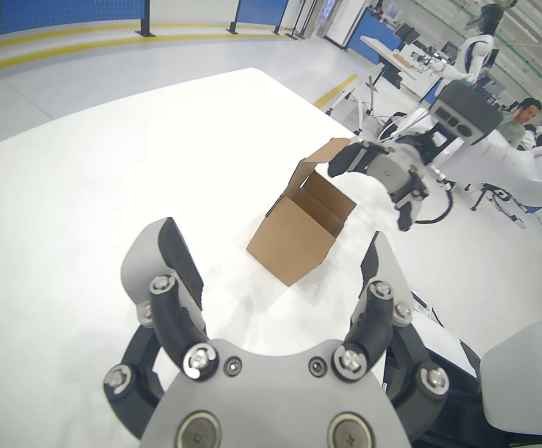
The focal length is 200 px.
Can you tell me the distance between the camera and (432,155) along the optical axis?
0.947 ft

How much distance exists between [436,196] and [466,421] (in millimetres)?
2448

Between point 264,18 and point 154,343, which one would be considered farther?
point 264,18

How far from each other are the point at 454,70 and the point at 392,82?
0.506 metres

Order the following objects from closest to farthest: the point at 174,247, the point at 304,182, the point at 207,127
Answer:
the point at 174,247, the point at 304,182, the point at 207,127

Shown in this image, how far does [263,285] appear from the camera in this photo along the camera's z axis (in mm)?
264

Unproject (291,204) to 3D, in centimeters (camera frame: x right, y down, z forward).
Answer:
(1.5, -1.9, 19.8)

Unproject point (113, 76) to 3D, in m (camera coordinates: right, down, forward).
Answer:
(-1.150, -1.040, 1.326)

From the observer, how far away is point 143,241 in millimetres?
83

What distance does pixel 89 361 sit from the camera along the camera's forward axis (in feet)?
0.530

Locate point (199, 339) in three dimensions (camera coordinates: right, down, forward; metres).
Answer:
(-0.027, 0.040, 0.069)

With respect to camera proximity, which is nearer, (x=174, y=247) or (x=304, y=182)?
(x=174, y=247)

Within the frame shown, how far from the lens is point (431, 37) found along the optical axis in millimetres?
4050

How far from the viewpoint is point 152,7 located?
1.731 metres

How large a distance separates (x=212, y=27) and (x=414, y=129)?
10.803 feet

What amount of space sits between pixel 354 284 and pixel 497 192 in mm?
4353

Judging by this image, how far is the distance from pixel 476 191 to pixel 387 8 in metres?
4.555

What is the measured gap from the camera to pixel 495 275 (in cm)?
183.0

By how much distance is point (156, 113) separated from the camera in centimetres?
35.9

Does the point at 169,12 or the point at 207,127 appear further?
the point at 169,12

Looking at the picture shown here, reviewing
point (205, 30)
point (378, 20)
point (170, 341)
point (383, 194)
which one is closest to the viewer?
point (170, 341)

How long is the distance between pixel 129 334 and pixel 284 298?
0.171m

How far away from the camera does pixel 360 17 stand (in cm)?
394.3
